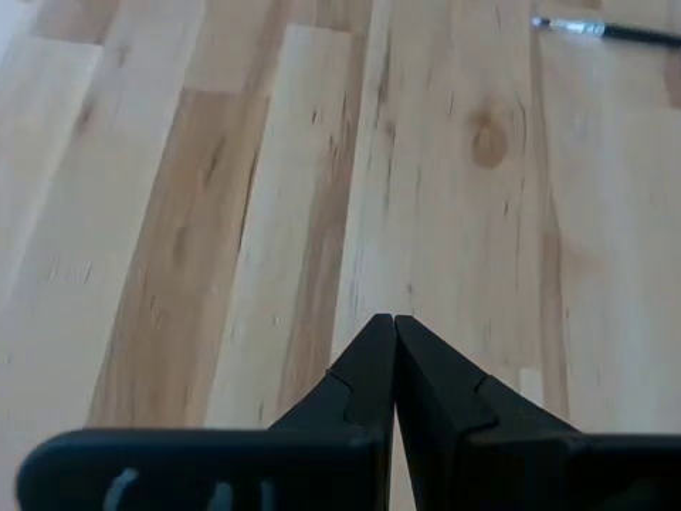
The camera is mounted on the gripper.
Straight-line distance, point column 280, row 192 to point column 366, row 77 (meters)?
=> Approximately 0.078 meters.
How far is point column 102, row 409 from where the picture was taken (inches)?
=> Looks like 6.8 inches.
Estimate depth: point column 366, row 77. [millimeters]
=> Depth: 233 millimeters.
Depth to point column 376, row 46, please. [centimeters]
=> The camera is 24.0 centimeters from point column 376, row 46.
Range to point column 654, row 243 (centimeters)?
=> The depth is 20.4 centimeters.
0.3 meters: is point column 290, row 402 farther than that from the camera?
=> No
